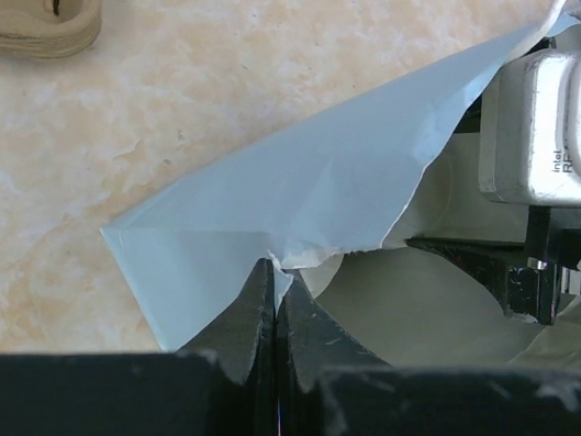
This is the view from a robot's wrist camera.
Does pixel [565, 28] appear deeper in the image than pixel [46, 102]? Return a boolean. False
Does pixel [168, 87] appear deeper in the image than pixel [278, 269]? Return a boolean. True
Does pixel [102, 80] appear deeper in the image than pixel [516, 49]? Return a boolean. True
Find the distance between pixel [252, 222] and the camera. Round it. Depth: 6 in.
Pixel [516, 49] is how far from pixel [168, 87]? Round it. My estimate is 12 in.
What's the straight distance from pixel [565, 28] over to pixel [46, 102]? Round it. I'd say 13 in.
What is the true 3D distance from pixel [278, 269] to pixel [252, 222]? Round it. 1 in
